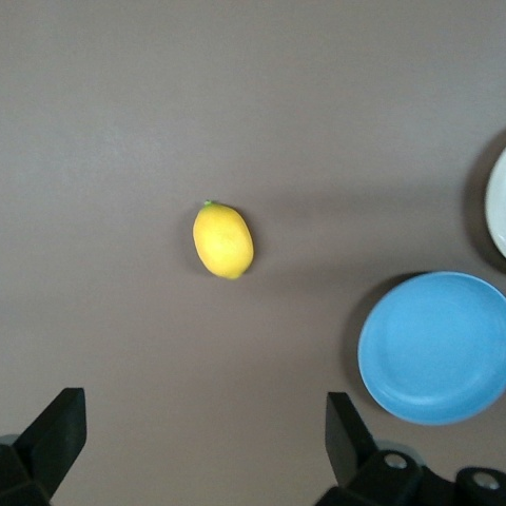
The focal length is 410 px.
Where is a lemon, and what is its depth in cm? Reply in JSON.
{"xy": [222, 239], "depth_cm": 44.4}
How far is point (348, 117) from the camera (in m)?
0.472
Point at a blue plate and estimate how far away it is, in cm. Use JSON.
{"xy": [441, 347], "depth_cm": 51.8}
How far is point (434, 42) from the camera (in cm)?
45.4
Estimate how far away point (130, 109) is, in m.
0.474
